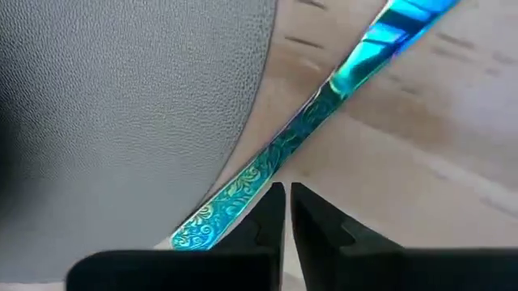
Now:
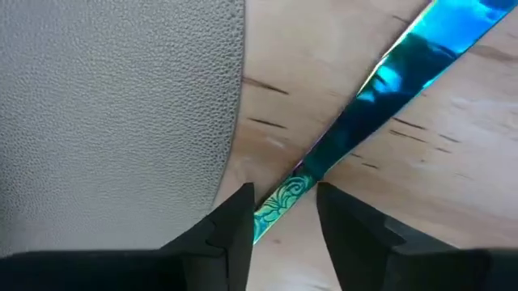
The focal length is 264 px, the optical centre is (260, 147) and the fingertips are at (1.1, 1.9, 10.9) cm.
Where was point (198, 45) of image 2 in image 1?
out of view
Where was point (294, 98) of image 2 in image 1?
[331, 14]
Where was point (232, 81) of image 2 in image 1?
out of view
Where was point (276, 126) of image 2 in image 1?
[311, 45]
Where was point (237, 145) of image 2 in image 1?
[271, 69]
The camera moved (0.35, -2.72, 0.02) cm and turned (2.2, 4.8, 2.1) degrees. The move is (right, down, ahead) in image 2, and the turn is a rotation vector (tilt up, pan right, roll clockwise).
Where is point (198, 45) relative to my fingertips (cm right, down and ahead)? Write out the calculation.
Same point in image 1: out of view, so can't triangulate
Depth by eye ≈ 9.4 cm
Right of the camera = (x − centre x) × depth ÷ focal length = (198 − 260) × 9.4 ÷ 264 = -2.2 cm
Down from the camera = (y − centre y) × depth ÷ focal length = (45 − 147) × 9.4 ÷ 264 = -3.6 cm
Offset = (right, down, depth) − fingertips = (-2.2, -3.6, 9.4) − (1.1, 1.9, 10.9) = (-3.3, -5.5, -1.5) cm
Between the fingers? no
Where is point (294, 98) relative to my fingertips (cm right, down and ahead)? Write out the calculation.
Same point in image 1: (331, 14)
Lens distortion: small
Without the rotation = (331, 14) rotated by (-2.2, -4.8, -2.1) degrees = (302, 27)
Parallax in y = 27 − 98 = -71 px
Pixels from centre = 27 − 147 = -120 px
Depth = (focal length × move down − pixels from centre × move ahead) ÷ parallax = (264 × (-2.72) − (-120) × 0.02) ÷ (-71) = (-718.08 − (-2.4)) ÷ (-71) = -715.68 ÷ (-71) = 10.1 cm
Right of the camera = (x − centre x) × depth ÷ focal length = (294 − 260) × 10.1 ÷ 264 = 1.3 cm
Down from the camera = (y − centre y) × depth ÷ focal length = (98 − 147) × 10.1 ÷ 264 = -1.9 cm
Offset = (right, down, depth) − fingertips = (1.3, -1.9, 10.1) − (1.1, 1.9, 10.9) = (0.2, -3.8, -0.8) cm
Between the fingers? no
